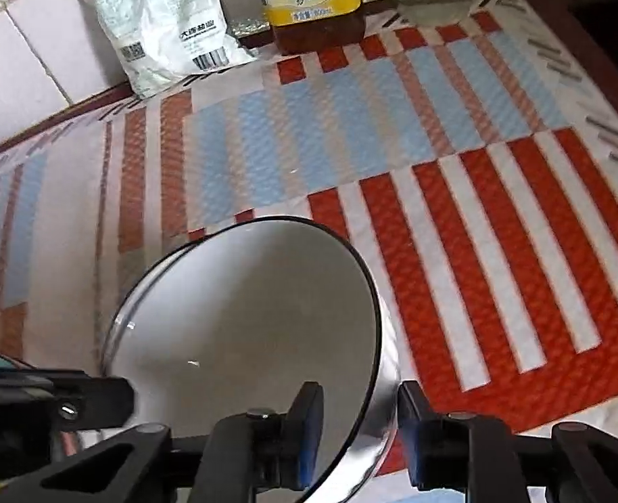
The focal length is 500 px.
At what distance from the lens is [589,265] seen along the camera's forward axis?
0.249 meters

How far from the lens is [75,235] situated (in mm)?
349

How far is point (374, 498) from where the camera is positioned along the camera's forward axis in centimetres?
21.9

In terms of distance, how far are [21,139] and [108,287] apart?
0.794ft

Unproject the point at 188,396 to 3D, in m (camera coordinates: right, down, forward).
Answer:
(-0.042, 0.048, 0.162)

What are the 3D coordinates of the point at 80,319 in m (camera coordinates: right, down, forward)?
(-0.156, 0.043, 0.312)

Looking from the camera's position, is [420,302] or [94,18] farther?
[94,18]

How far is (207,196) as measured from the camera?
0.333m

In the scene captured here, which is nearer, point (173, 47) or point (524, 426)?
point (524, 426)

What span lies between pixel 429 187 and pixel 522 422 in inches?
5.82

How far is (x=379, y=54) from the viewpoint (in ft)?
1.198

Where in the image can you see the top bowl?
(257,325)

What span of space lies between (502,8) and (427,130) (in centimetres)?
16.0

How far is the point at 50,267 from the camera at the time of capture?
341 mm

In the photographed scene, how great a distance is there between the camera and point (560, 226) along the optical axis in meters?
0.264

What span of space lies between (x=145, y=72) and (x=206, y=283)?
27.9cm

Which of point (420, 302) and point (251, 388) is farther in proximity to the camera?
point (420, 302)

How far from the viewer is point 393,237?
285mm
